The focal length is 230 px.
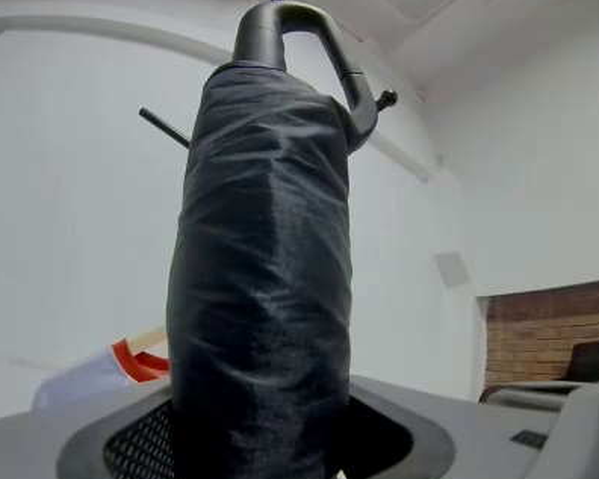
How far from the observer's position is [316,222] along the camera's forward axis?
7.9 centimetres

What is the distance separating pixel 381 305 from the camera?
90.7 centimetres

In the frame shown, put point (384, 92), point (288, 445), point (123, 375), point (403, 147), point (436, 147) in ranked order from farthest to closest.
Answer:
point (436, 147) → point (403, 147) → point (384, 92) → point (123, 375) → point (288, 445)

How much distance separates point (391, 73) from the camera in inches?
64.00

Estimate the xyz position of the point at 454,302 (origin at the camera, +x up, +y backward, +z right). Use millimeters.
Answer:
(-352, -1220, 922)

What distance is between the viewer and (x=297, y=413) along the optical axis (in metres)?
0.061

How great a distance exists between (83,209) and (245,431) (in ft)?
2.135

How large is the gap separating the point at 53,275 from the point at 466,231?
6.076 ft

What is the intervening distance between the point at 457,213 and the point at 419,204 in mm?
299

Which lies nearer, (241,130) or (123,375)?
(241,130)

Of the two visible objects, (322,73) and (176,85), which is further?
(322,73)

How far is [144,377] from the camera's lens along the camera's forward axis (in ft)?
0.657

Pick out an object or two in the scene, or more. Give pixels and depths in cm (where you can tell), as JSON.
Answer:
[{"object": "folded umbrella", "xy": [263, 325], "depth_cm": 6.3}, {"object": "smooth black crook handle", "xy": [301, 27]}]

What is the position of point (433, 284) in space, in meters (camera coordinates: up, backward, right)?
(-0.237, -1.193, 0.746)

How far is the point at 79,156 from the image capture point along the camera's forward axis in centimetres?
43.7

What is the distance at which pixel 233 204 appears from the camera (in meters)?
0.071

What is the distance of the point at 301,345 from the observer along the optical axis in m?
0.066

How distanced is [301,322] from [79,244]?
0.618 metres
